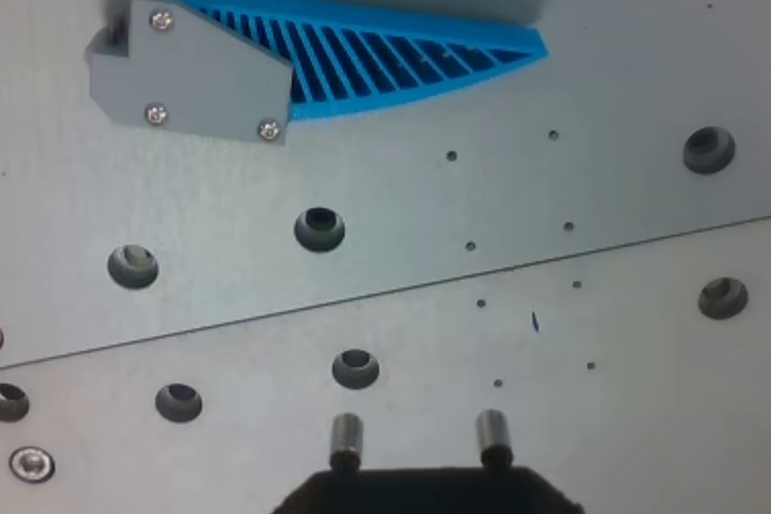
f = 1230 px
Q: open gripper how much for the grey bracket @ column 184, row 78 (centimetres)? Tell me briefly.
A: Somewhere near 3.8cm.
Q: real length of the grey bracket @ column 184, row 78 (centimetres)? Tell me briefly.
A: It measures roughly 6.2cm.
Q: distance camera the grey bracket @ column 184, row 78
Measure in centimetres. Tell me briefly.
A: 38.1cm from the camera.
